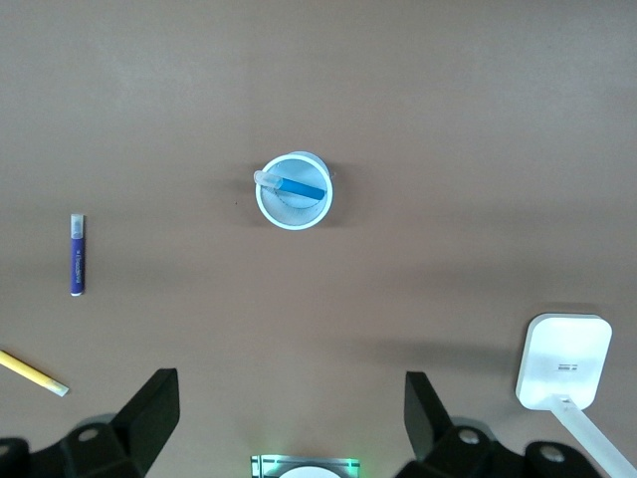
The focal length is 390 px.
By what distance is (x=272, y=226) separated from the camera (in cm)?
56.7

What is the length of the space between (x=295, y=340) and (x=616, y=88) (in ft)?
1.868

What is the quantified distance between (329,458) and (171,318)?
0.375m

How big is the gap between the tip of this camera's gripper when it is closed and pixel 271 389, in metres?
0.526

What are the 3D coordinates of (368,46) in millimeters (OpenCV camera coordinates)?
(62, -250, 493)

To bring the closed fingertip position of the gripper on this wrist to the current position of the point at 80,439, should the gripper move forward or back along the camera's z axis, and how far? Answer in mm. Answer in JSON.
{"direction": "back", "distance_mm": 61}

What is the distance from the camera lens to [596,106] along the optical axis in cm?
50.3

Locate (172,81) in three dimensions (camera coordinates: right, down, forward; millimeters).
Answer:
(-199, -214, 514)

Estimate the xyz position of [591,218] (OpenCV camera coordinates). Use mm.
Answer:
(387, -31, 545)

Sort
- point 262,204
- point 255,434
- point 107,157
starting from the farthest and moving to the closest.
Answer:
point 255,434 > point 107,157 > point 262,204

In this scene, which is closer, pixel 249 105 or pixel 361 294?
pixel 249 105

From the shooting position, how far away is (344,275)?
585mm

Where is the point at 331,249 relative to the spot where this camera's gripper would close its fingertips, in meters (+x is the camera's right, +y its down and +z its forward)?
(0.027, -0.047, 0.409)

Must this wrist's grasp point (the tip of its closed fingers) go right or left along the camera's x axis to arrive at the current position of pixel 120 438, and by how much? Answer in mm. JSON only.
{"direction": "left", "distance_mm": 48}

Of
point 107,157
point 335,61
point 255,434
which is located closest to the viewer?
point 335,61

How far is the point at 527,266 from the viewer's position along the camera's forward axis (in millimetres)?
569

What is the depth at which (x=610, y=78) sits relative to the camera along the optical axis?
1.616 feet

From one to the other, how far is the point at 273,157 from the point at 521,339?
473mm

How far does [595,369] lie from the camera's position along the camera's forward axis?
0.595 m

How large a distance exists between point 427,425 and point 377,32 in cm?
49.3

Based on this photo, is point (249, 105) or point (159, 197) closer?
point (249, 105)

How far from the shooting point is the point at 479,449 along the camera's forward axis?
99mm

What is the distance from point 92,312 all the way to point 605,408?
0.859 meters

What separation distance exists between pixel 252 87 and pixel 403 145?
219 millimetres

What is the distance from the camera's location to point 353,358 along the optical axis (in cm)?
62.4

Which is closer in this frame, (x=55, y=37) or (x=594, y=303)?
(x=55, y=37)

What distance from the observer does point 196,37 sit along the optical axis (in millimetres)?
498
